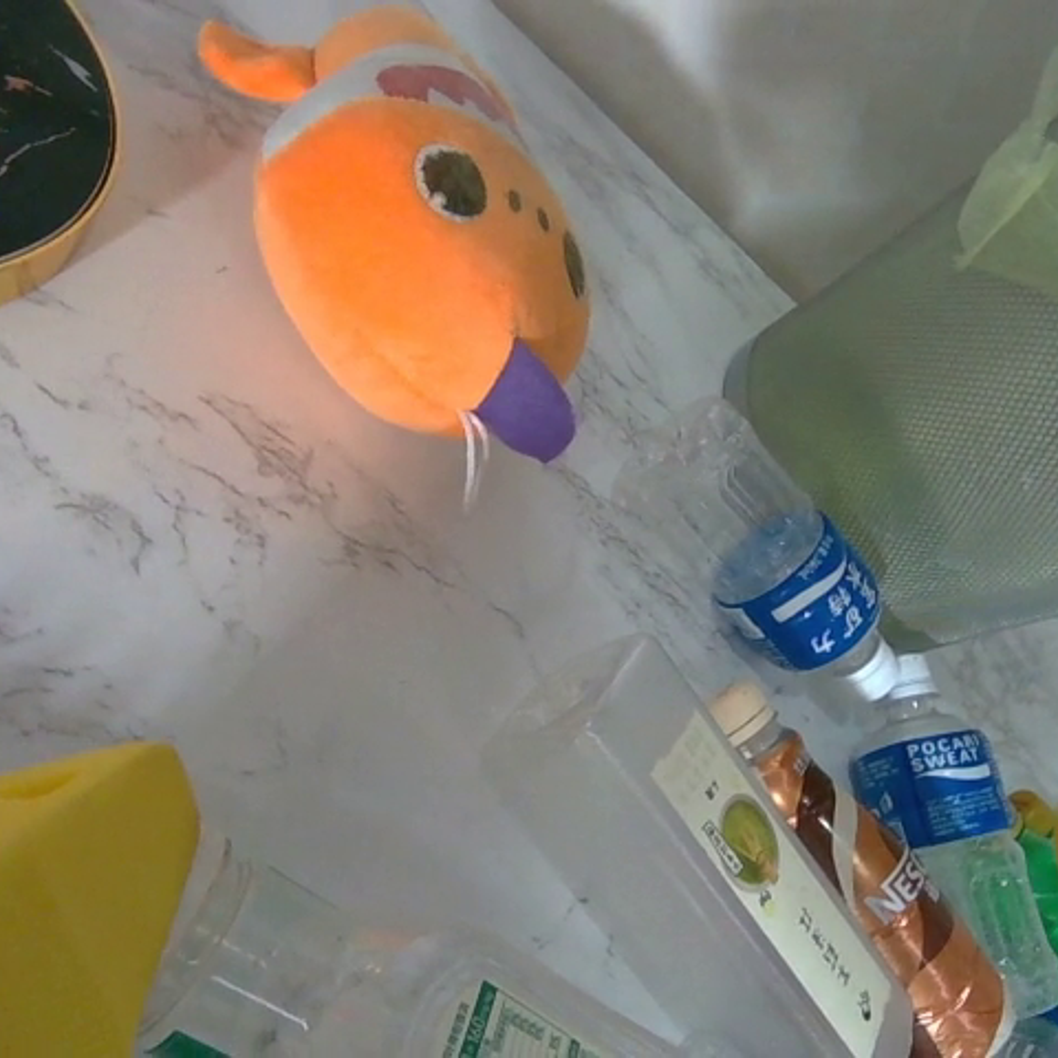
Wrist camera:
With two side-by-side cameras at this spot, which would have the smaller pixel offset between views: the Pocari Sweat bottle at (x=787, y=583) or the orange plush toy at (x=422, y=252)?
a) the Pocari Sweat bottle
b) the orange plush toy
Answer: a) the Pocari Sweat bottle
With pixel x increasing to the right, is the green-tea label at (x=715, y=794)'s x-coordinate minus the image centre's x negative or positive?
a) positive
b) negative
Answer: a) positive
Would lifting the Pocari Sweat bottle at (x=787, y=583) straight up in the picture leave it on the right side of the image?
a) yes
b) no
Answer: a) yes
Seen by the camera, which item is not farther left, the green-tea label at (x=715, y=794) or the orange plush toy at (x=422, y=252)?
a) the orange plush toy
b) the green-tea label
Answer: b) the green-tea label
